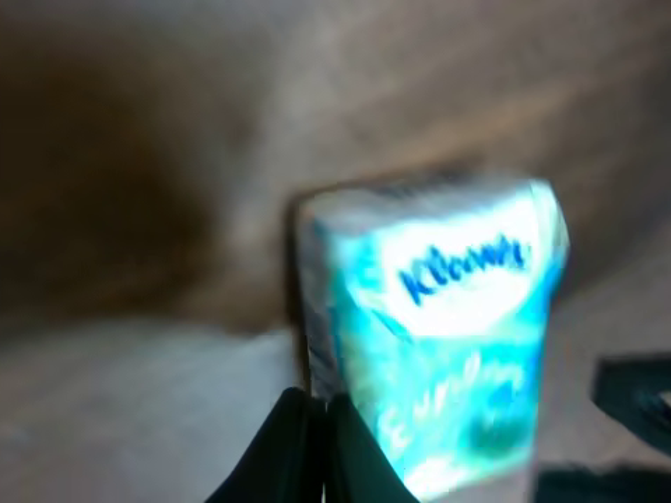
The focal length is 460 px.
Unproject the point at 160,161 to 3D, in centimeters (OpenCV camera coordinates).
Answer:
(-3.4, -1.7, 8.6)

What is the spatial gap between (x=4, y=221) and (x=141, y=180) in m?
0.025

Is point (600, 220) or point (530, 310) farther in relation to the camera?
point (600, 220)

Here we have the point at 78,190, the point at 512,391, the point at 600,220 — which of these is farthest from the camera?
the point at 600,220

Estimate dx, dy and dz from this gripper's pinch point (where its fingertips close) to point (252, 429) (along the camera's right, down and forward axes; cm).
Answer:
(-1.7, 1.3, 2.3)

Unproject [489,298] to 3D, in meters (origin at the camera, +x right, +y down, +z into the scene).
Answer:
(0.030, 0.009, 0.089)

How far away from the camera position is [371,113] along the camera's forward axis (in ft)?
0.321

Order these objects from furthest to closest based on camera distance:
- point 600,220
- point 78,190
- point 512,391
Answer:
point 600,220 → point 512,391 → point 78,190

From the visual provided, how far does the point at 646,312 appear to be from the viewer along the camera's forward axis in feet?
0.535

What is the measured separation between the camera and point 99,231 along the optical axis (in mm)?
86

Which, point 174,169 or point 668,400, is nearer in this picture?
point 174,169

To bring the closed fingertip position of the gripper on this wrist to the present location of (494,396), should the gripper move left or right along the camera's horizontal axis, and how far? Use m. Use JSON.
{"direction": "right", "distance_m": 0.040}

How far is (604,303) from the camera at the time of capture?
153 mm

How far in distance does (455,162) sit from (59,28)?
85 millimetres

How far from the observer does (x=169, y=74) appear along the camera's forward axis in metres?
0.081

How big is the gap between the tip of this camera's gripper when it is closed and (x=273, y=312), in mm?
25

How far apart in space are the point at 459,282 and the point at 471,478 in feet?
0.177

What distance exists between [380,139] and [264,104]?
1.06 inches

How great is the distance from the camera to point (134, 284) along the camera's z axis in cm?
9.2

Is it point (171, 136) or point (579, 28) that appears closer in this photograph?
point (171, 136)

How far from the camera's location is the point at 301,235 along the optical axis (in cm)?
9.8

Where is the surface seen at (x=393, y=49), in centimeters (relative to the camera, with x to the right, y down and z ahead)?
(1.2, -4.2, 9.5)

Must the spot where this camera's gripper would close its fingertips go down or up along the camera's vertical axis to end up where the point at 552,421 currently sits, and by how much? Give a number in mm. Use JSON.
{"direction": "down", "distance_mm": 28}

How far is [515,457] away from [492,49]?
0.097m

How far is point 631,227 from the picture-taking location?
0.470 ft

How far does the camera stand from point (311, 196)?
10.0 cm
